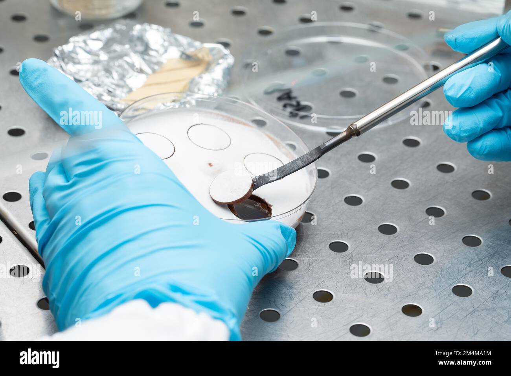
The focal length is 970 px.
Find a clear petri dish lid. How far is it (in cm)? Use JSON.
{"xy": [331, 72], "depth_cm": 54.3}
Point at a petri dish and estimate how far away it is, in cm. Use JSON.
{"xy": [224, 148], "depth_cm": 45.3}
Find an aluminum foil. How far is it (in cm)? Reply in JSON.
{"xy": [135, 59], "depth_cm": 52.3}
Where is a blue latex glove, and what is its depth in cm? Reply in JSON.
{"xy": [134, 222], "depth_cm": 38.2}
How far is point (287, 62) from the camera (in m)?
0.549
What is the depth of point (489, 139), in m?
0.452
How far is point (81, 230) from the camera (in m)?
0.384
